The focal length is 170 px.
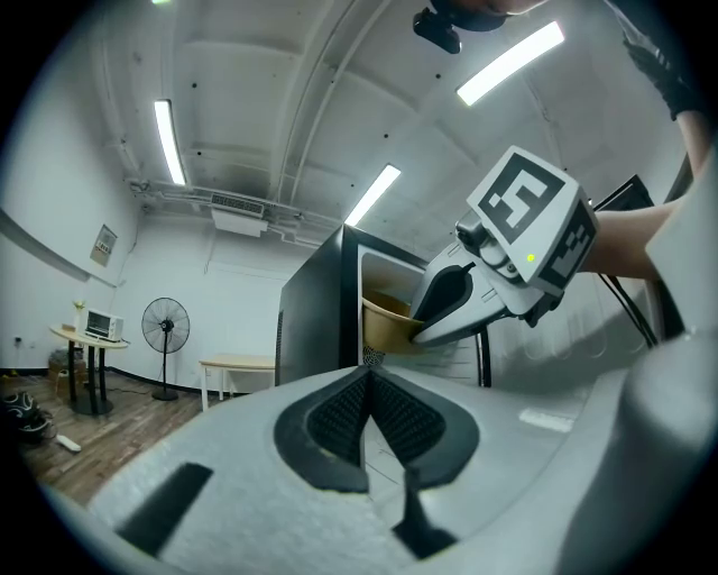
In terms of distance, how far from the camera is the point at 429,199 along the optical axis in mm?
2996

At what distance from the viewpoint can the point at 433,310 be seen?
0.639 feet

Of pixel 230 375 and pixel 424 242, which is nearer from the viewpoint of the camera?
pixel 230 375

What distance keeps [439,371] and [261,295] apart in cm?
303.8

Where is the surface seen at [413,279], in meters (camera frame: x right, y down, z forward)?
(0.094, -0.013, 0.302)

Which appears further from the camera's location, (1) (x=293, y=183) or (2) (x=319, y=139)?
(1) (x=293, y=183)

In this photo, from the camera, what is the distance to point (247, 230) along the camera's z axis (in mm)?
2507

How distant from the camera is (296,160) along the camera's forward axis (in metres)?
2.077

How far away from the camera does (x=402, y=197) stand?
9.761 feet

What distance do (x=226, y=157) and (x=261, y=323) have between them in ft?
8.829

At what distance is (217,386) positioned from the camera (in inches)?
77.40

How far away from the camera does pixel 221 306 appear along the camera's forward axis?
2335mm

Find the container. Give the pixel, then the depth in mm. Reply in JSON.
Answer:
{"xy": [386, 319], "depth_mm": 179}

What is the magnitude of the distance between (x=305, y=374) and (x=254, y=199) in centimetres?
264.2

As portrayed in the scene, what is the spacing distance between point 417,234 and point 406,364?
4243mm

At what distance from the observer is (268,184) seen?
234.3 cm

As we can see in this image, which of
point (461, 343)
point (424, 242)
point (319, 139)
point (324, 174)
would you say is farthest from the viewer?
point (424, 242)

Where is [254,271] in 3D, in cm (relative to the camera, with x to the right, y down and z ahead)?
(-193.7, -26.7, 273.0)
